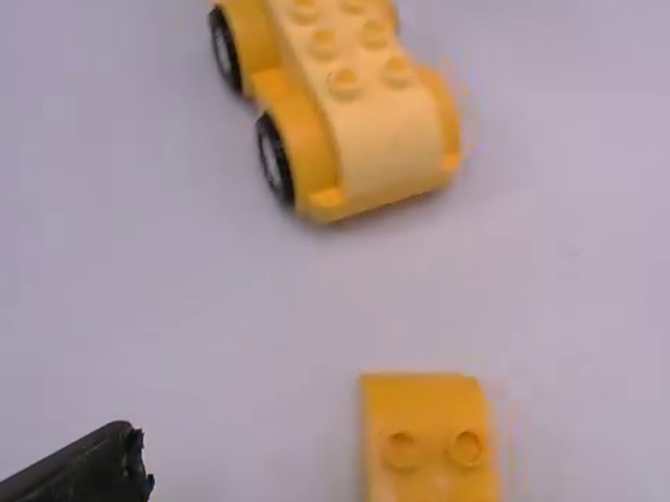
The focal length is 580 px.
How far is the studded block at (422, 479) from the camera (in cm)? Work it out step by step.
Physical size ≈ 3.1 cm
Endpoints: (365, 480), (497, 478)
Size in the image = sqrt((497 - 365)^2 + (480 - 478)^2) = 132 px
Depth = focal length * physical size / size in the image = 580 * 3.1 / 132 = 13.6 cm
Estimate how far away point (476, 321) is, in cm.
17.8
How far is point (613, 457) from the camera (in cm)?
16.6
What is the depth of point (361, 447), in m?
0.154
